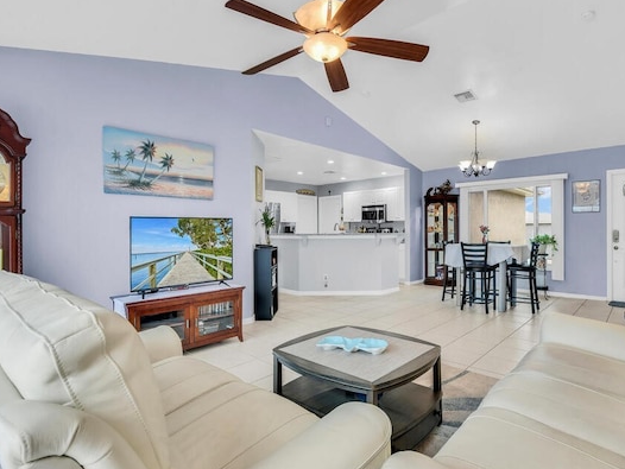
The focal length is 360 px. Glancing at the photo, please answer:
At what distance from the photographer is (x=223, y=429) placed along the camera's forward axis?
124 cm

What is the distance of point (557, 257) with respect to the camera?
241 inches

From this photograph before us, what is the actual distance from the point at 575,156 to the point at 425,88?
10.4 feet

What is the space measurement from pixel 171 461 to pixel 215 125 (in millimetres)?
3712

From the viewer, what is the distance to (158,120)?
3.60 m

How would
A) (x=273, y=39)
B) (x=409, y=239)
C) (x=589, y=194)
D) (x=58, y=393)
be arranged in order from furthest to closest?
(x=409, y=239), (x=589, y=194), (x=273, y=39), (x=58, y=393)

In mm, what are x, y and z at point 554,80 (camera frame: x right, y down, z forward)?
(2874, -1834, 4236)

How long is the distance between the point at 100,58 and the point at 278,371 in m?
3.13

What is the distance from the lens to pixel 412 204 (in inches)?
295

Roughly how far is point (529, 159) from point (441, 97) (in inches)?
105

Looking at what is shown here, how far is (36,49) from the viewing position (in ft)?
9.50

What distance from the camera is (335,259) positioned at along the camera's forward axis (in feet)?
20.7

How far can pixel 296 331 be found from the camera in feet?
13.3

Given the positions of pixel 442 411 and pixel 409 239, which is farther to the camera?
pixel 409 239

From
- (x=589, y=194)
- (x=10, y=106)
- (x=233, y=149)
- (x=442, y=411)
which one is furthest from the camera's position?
(x=589, y=194)

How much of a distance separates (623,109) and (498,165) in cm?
222

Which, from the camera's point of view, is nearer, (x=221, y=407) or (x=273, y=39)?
(x=221, y=407)

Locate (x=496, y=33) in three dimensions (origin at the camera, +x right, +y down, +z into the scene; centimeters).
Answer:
(186, -204, 362)

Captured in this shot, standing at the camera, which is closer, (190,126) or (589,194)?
(190,126)

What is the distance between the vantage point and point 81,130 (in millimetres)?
3133

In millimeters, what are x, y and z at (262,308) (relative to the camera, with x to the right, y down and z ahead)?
(-632, 927, 4525)

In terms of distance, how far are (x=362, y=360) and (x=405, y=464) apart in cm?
101

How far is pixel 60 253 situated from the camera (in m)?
3.05
